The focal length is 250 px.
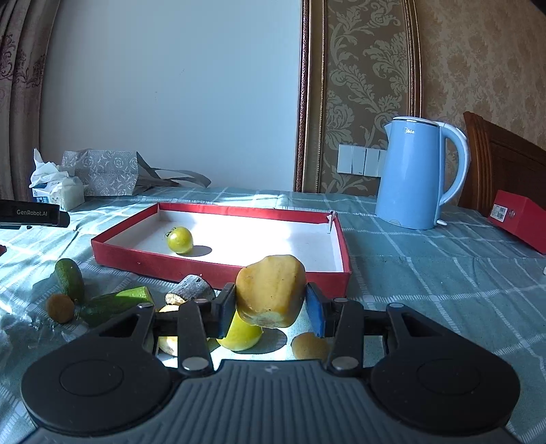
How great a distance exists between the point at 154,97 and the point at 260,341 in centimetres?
92.4

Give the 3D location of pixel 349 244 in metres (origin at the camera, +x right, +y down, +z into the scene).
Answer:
(0.125, 0.027, 0.390)

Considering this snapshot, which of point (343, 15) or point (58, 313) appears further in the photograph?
point (343, 15)

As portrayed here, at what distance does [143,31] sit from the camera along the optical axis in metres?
0.693

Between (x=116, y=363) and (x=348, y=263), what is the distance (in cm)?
23.9

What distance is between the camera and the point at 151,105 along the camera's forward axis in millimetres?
796

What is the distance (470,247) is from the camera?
15.30 inches

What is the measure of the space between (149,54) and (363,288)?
1.028m

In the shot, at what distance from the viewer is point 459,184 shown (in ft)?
1.376

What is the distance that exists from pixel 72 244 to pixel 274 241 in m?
0.337

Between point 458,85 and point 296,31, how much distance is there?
651 millimetres

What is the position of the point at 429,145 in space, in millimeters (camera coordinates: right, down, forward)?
(324, -167, 432)

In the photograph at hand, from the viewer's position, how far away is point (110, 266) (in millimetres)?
277

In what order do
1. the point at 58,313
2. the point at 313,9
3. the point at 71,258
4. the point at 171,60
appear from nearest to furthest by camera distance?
the point at 58,313
the point at 71,258
the point at 313,9
the point at 171,60

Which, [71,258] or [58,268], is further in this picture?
[71,258]

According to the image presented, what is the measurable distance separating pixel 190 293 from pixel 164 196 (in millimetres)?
468

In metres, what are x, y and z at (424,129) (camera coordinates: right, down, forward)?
(0.313, -0.198, 0.425)

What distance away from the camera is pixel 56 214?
180 mm

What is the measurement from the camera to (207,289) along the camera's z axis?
0.725ft

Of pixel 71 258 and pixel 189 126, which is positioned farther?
pixel 189 126

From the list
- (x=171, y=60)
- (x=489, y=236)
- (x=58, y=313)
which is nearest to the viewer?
(x=58, y=313)

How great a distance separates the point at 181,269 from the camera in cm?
25.5

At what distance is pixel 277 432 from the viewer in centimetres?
3.6
